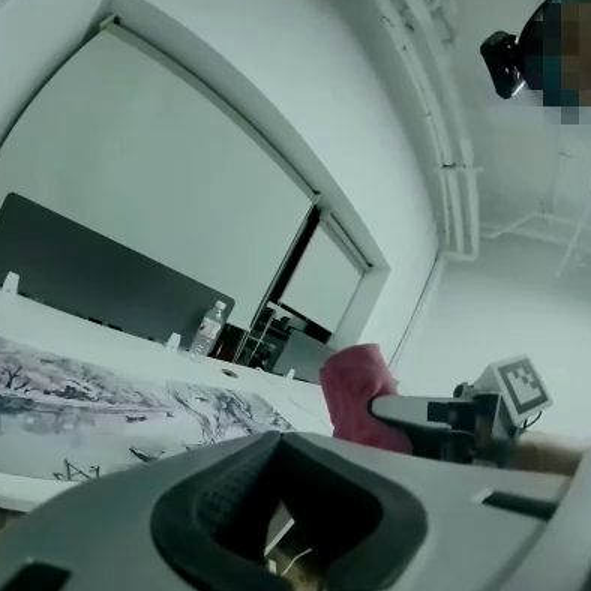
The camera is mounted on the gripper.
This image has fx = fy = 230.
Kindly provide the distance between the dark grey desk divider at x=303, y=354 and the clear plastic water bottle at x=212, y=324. The distance separating the dark grey desk divider at x=303, y=354 and the clear plastic water bottle at x=212, y=324 is roughly 602 mm.
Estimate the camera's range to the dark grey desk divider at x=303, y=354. The z-distance from the camera to the dark grey desk divider at x=303, y=354 is 1202 mm.
